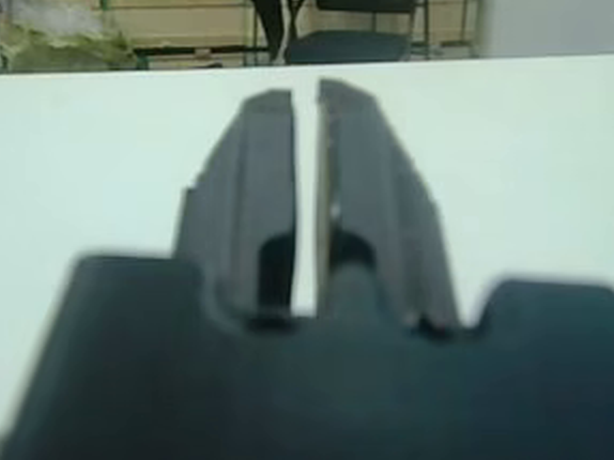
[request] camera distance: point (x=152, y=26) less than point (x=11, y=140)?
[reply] no
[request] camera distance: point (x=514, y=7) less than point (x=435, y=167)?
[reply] no
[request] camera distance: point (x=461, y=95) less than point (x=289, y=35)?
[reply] yes
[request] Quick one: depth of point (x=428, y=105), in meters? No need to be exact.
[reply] Point (x=428, y=105) sits about 0.55 m away.
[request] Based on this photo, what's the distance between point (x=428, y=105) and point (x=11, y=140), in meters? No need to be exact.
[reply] Straight line: 0.34 m.
